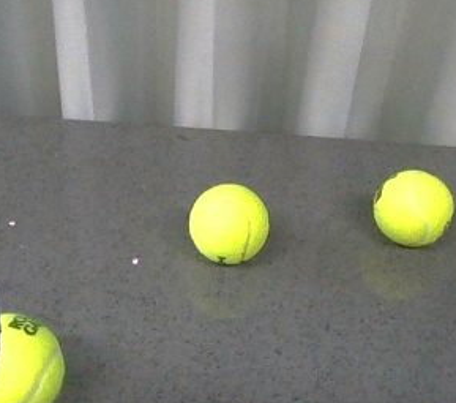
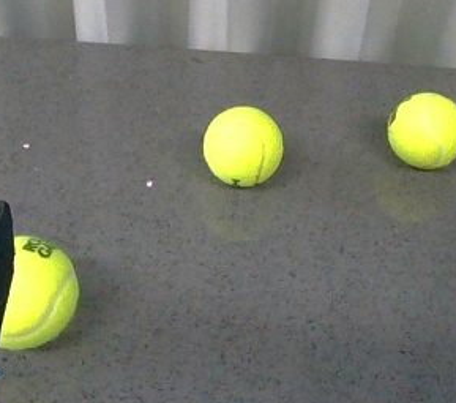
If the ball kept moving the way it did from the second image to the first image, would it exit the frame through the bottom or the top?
the bottom
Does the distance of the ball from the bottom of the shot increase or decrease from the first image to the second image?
increase
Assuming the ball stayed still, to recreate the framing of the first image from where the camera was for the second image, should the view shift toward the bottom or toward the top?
toward the top
